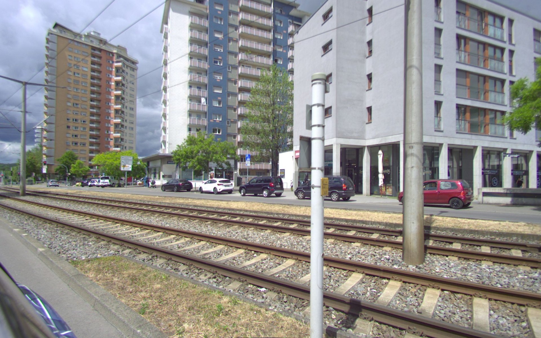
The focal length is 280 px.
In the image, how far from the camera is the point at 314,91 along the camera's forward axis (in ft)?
7.58

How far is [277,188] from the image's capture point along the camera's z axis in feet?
72.7

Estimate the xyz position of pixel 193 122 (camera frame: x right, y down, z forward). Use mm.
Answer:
(-14096, -8645, 54715)

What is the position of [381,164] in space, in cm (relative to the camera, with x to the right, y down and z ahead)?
(899, -31, 2198)

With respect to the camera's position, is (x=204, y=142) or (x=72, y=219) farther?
(x=204, y=142)

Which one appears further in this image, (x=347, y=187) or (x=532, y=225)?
(x=347, y=187)

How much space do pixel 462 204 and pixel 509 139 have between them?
16.9 metres

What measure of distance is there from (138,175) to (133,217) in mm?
39710

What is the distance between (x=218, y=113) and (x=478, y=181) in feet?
147

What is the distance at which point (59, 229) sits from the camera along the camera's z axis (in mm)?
8637

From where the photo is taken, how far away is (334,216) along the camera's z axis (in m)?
10.4

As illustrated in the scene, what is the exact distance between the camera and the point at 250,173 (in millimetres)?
60015

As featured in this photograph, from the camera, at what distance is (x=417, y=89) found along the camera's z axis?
17.0 ft

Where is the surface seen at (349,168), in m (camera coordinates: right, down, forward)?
(7.95, 0.03, 26.87)

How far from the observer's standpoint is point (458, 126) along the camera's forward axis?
22.8 meters

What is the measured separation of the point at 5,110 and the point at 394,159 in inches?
1278

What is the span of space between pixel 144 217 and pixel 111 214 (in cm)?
188

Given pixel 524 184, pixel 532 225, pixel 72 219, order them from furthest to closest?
1. pixel 524 184
2. pixel 72 219
3. pixel 532 225

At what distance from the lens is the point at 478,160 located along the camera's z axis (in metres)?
23.1

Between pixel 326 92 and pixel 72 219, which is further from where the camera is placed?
pixel 72 219

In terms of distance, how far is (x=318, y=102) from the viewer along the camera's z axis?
7.55 feet

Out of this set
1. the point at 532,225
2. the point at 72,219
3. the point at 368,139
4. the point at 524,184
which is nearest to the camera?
the point at 532,225

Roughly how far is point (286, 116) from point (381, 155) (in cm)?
2325
